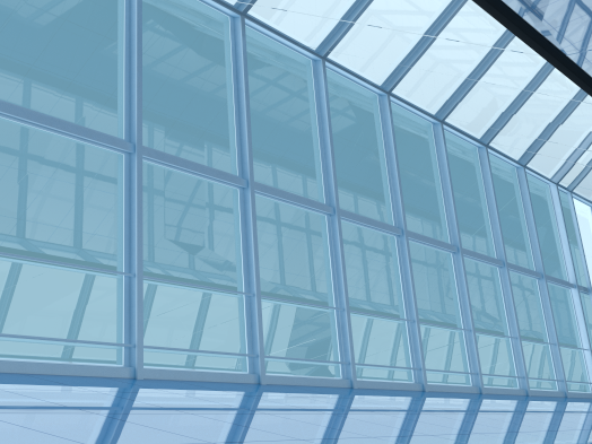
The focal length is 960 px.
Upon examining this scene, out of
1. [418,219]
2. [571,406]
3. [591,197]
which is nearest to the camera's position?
[571,406]

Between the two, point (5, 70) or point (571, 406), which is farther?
point (5, 70)

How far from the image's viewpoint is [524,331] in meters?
37.5

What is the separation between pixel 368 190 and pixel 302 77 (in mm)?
7985

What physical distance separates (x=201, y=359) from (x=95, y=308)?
25.1ft

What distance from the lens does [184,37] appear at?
169 feet

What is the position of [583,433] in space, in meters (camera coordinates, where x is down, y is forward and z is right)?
(2.27, 11.24, 3.20)

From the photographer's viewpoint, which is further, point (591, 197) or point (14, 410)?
point (591, 197)

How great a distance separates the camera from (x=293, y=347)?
41929 mm

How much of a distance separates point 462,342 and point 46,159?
27177 millimetres

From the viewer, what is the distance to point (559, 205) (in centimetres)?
2221

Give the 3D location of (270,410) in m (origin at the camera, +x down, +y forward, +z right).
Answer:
(1.53, 8.72, -0.20)

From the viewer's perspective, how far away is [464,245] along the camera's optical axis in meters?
38.8

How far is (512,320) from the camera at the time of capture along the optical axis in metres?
18.3

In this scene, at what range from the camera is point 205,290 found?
46317mm

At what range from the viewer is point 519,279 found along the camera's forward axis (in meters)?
38.4

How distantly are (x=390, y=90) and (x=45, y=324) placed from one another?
3971 cm

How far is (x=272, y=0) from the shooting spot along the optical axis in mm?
10961

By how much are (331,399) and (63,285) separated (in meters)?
42.7

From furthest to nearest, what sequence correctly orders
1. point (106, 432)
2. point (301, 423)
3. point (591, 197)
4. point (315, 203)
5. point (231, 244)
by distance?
point (231, 244) → point (591, 197) → point (315, 203) → point (301, 423) → point (106, 432)

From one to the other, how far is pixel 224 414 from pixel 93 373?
202 centimetres

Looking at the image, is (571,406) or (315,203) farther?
(571,406)

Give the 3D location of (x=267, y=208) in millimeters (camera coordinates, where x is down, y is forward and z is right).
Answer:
(-721, 45069, -1302)
